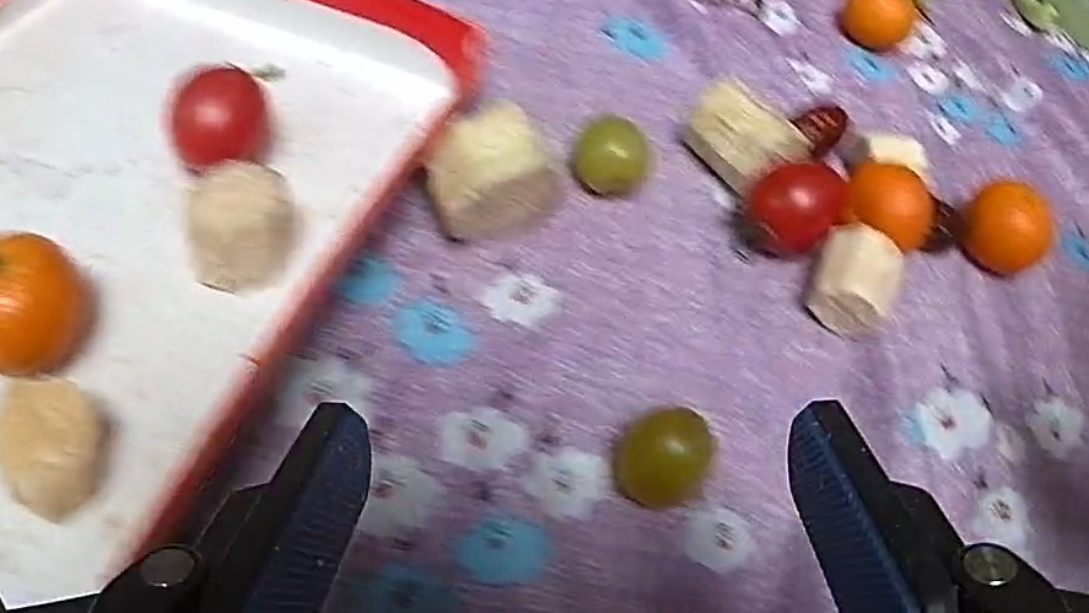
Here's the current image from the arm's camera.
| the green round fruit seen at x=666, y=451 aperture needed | 23 mm |
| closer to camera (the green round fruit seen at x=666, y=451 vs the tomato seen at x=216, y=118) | The green round fruit |
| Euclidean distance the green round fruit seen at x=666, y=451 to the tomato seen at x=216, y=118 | 146 mm |
